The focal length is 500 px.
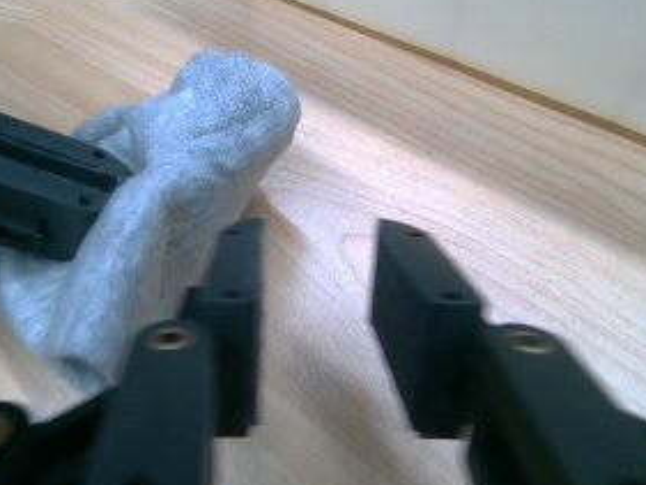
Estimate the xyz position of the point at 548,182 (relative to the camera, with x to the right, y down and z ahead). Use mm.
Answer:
(68, -18, 158)

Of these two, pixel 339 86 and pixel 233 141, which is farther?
pixel 339 86

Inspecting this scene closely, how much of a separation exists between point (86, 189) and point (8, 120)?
3.4 centimetres

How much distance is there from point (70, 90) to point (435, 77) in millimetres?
140

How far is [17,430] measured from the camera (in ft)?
0.17

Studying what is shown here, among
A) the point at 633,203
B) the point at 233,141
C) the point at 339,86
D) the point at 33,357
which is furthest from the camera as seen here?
the point at 339,86

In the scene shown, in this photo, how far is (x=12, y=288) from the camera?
0.393ft

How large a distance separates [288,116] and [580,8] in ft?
0.29

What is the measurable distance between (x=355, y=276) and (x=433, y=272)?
62mm

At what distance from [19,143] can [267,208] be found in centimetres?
7.1

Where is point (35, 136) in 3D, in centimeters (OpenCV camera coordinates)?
(-7.6, -2.8, 12.5)

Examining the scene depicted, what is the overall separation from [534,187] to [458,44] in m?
0.06

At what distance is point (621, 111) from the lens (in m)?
0.16

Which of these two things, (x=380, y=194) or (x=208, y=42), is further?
(x=208, y=42)

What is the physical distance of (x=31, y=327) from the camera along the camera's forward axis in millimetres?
115

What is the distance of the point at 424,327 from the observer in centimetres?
7.4

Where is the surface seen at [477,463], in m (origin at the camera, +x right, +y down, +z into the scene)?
(0.021, 0.031, 0.071)

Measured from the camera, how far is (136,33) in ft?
0.68

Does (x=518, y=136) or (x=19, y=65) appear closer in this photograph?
(x=518, y=136)

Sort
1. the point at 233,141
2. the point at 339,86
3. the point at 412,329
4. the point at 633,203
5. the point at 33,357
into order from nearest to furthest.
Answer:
1. the point at 412,329
2. the point at 233,141
3. the point at 33,357
4. the point at 633,203
5. the point at 339,86

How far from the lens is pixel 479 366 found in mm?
71

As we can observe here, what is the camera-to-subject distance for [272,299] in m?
0.14

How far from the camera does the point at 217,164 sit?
102mm
